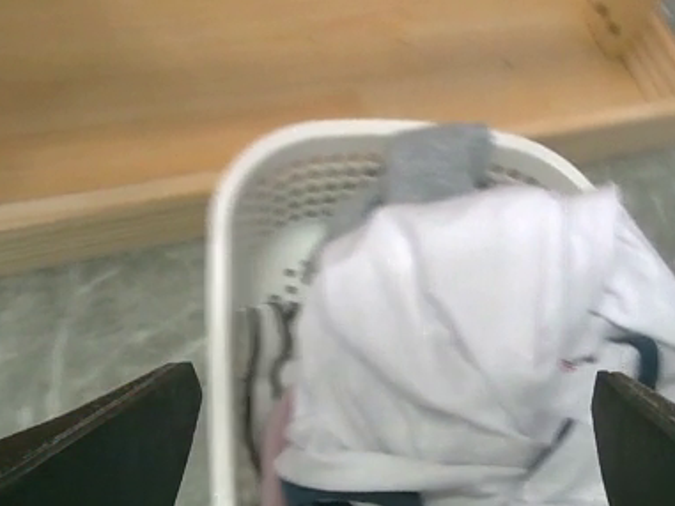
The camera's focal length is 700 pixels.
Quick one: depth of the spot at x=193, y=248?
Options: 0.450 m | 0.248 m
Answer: 0.450 m
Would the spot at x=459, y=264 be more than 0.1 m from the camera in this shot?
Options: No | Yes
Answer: Yes
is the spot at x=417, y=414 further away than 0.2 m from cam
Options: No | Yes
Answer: Yes
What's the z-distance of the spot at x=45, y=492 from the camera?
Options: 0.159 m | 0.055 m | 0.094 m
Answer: 0.094 m
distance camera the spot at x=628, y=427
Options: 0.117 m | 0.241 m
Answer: 0.117 m
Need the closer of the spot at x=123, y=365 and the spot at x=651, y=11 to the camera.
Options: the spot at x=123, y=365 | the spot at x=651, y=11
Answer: the spot at x=123, y=365
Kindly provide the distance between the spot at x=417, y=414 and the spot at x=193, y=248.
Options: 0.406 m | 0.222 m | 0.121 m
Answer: 0.222 m
